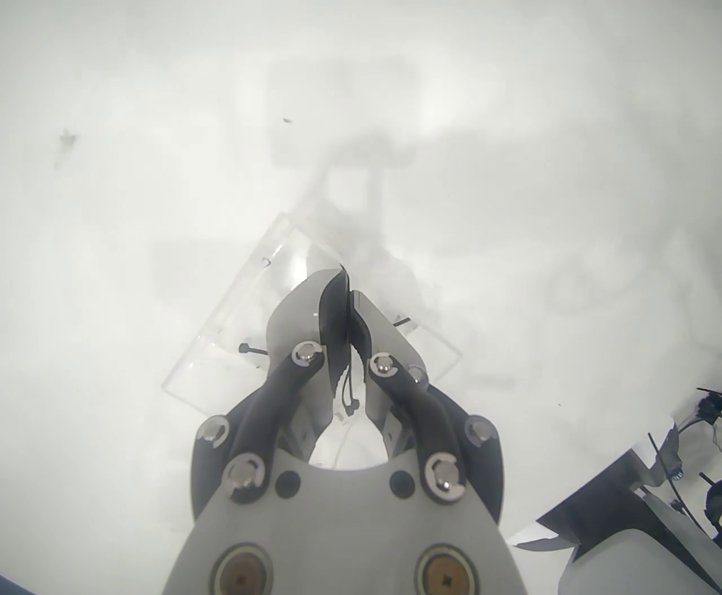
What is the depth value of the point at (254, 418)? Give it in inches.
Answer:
2.9 in
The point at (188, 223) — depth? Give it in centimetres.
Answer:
13.4 cm
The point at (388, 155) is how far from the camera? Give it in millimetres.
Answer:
127 mm
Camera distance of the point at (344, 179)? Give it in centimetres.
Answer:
13.0 cm
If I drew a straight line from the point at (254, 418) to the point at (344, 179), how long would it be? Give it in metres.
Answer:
0.109 m
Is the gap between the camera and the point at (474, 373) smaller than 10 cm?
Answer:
nope
